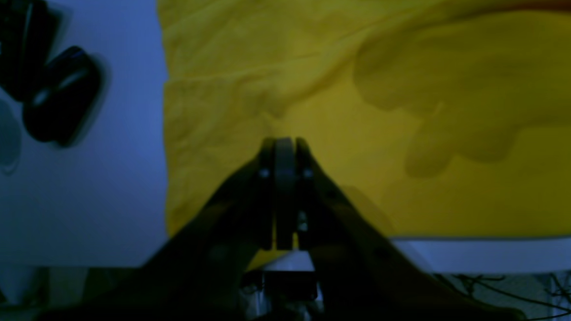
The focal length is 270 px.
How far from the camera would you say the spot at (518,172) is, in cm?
about 12.7cm
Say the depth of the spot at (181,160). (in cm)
about 21.2cm
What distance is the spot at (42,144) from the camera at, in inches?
about 12.7in
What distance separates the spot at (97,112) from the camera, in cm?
about 28.0cm
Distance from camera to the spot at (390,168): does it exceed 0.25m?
no
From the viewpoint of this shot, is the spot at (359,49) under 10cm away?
no
